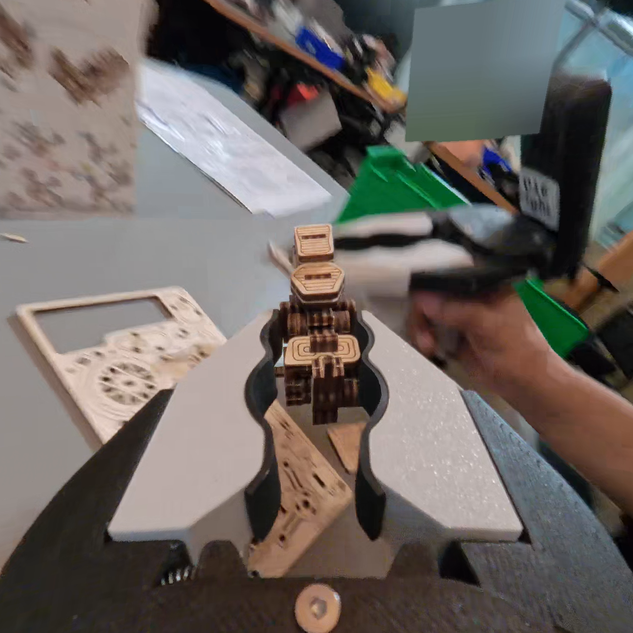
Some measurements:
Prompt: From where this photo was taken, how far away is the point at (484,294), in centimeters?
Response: 22.0 centimeters

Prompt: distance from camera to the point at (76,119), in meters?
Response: 0.230 meters

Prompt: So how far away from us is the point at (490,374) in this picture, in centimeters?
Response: 28.4 centimeters

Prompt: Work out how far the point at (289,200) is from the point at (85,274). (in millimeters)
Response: 294 millimeters

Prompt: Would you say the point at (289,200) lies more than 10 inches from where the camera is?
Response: yes

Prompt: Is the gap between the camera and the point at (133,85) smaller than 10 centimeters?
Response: no

